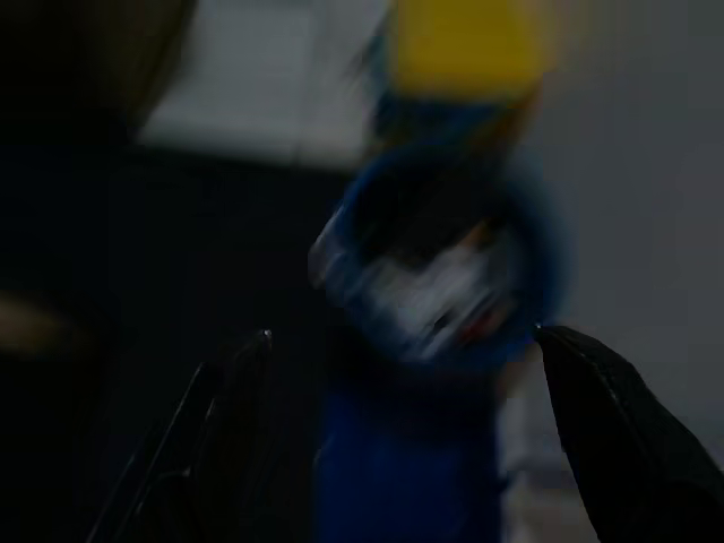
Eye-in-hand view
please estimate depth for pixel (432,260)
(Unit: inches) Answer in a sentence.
In camera coordinates, pixel (432,260) has a depth of 25 inches.

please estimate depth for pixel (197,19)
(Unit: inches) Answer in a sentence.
In camera coordinates, pixel (197,19) has a depth of 37 inches.

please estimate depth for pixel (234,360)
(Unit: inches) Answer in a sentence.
In camera coordinates, pixel (234,360) has a depth of 3 inches.

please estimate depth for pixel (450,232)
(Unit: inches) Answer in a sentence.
In camera coordinates, pixel (450,232) has a depth of 25 inches.

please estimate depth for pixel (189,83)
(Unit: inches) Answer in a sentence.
In camera coordinates, pixel (189,83) has a depth of 36 inches.

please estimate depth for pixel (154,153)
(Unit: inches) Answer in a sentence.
In camera coordinates, pixel (154,153) has a depth of 35 inches.

